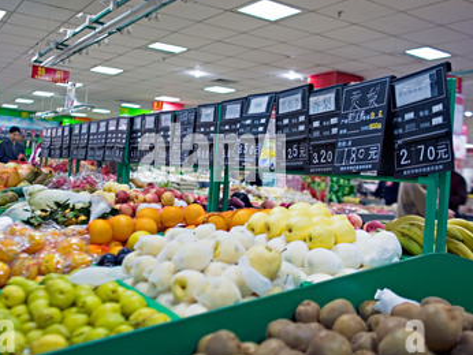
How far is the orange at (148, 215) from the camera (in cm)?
253.5
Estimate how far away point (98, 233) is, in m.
2.23
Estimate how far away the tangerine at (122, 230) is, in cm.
228.4
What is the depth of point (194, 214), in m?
2.59
